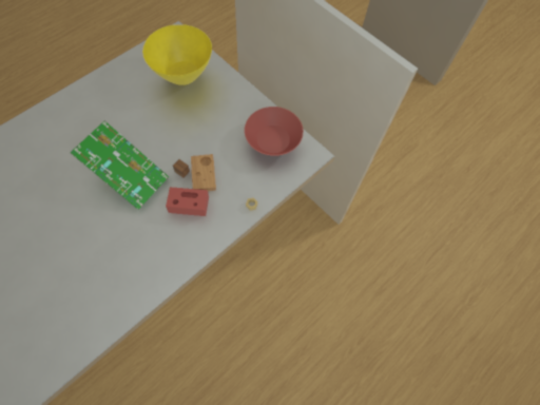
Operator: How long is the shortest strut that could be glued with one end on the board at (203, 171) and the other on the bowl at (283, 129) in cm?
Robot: 9.0
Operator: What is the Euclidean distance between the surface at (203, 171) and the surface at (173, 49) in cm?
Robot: 39.1
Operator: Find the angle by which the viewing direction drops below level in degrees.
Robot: 64
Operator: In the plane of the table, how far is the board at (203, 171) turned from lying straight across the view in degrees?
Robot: 82
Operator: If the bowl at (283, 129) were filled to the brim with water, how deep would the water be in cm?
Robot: 3.8
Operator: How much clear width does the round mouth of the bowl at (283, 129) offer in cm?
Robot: 14.2
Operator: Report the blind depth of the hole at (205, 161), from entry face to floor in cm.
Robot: 1.2
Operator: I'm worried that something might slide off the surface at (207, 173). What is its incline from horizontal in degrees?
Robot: 0
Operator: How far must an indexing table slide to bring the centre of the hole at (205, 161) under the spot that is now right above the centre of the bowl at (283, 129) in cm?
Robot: 18.3
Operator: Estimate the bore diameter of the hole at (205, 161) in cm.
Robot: 2.7
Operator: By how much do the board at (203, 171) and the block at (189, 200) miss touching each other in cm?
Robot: 0.8
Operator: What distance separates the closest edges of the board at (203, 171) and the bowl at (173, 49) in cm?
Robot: 20.4
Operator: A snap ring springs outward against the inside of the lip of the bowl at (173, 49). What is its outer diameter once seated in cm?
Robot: 17.6
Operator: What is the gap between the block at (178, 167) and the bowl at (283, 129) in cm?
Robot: 15.3
